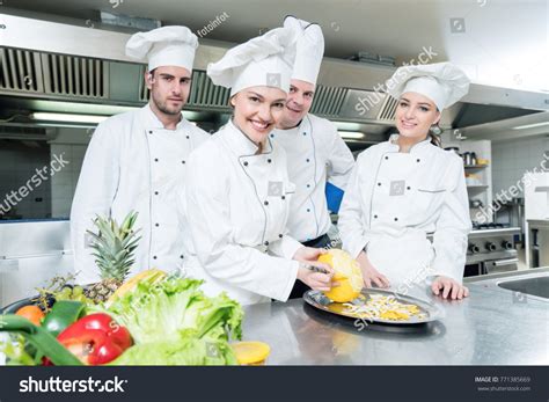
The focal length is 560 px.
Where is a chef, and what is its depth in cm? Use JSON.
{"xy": [310, 146], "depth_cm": 222.6}
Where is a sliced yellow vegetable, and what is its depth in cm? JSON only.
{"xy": [343, 276], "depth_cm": 154.5}
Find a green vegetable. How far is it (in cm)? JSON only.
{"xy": [177, 323], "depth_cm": 108.7}
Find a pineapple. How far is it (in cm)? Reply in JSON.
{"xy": [112, 254], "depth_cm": 160.7}
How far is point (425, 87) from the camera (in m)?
2.046
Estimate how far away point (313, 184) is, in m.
2.210
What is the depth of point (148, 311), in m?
1.097
